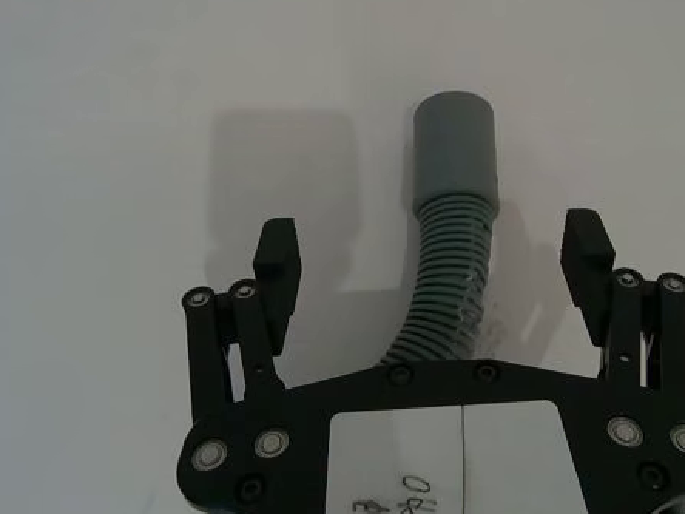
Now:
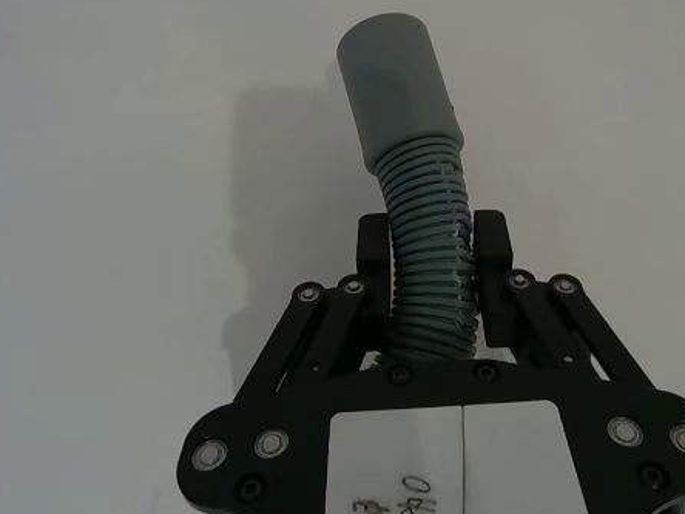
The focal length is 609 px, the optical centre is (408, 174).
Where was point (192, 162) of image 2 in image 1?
[192, 191]
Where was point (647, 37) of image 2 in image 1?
[615, 84]
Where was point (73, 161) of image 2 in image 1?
[79, 188]
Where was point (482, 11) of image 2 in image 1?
[464, 57]
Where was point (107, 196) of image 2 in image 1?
[110, 221]
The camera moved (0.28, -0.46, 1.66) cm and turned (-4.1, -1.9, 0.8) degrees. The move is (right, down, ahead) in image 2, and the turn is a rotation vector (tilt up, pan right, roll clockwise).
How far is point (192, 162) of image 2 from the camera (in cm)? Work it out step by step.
In image 1: (192, 191)
Lens distortion: small
Corrected for the turn = (192, 191) rotated by (4.1, 1.9, -0.8) degrees = (214, 150)
Disparity in x = 214 - 192 = 22 px
Pixels from centre = 214 - 408 = -194 px
Depth = (focal length · move right - pixels from centre · move ahead) / disparity = (609 · 0.28 - (-194) · 1.66) / 22 = (170.52 - (-322.04)) / 22 = 492.56 / 22 = 22.4 cm
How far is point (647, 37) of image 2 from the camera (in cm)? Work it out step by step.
In image 1: (615, 84)
Lens distortion: small
Corrected for the turn = (615, 84) rotated by (4.1, 1.9, -0.8) degrees = (639, 34)
Disparity in x = 639 - 647 = -8 px, too small to triangulate
Depth by eye ≈ 25.1 cm
